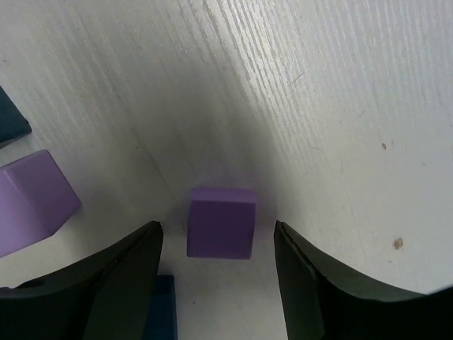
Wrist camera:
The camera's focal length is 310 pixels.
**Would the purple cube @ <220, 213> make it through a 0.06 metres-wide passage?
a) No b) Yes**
b

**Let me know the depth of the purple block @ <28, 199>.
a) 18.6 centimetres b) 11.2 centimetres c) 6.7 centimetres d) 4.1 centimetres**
b

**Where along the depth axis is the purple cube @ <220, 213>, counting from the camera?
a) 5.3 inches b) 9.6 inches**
a

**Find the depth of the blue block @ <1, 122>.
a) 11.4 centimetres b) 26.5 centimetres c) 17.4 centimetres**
a

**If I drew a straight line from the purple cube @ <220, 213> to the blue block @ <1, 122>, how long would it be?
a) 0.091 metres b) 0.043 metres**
a

